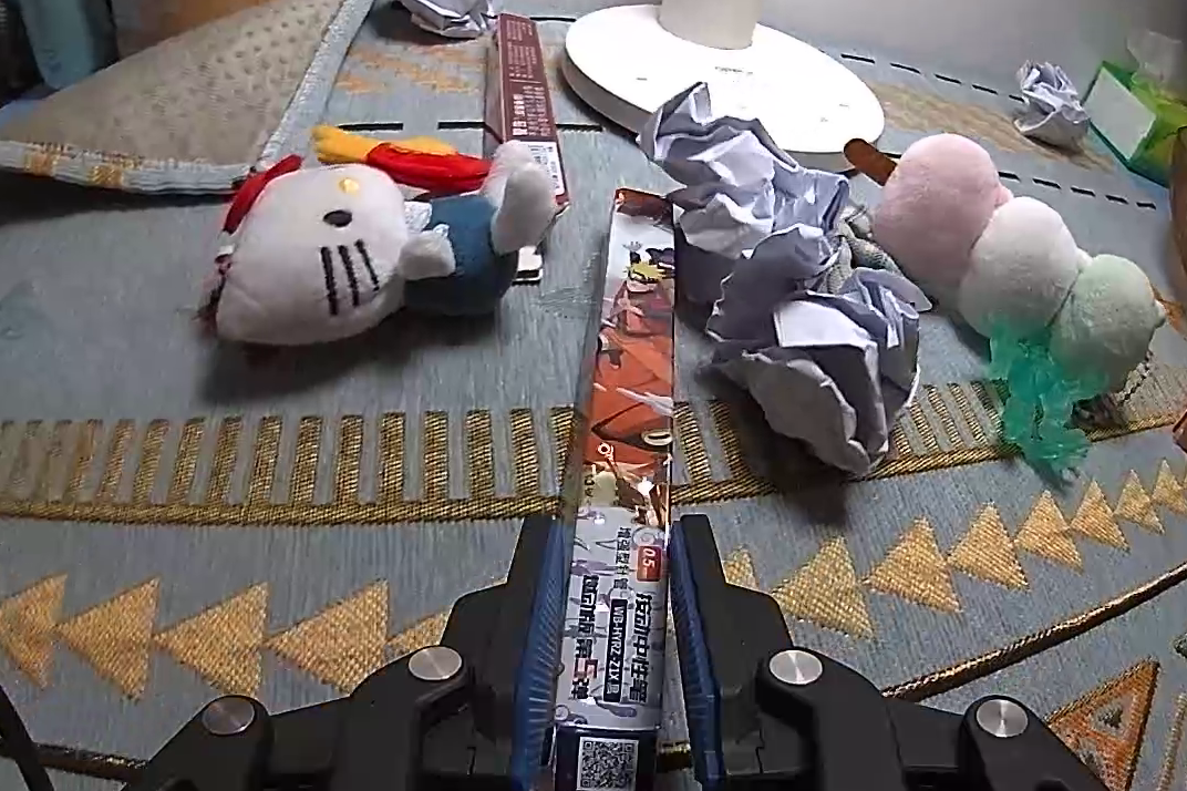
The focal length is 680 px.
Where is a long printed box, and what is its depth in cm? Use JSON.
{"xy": [615, 628], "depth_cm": 11.1}
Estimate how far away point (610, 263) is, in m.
0.178
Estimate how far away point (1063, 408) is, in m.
0.178
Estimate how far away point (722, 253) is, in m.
0.179
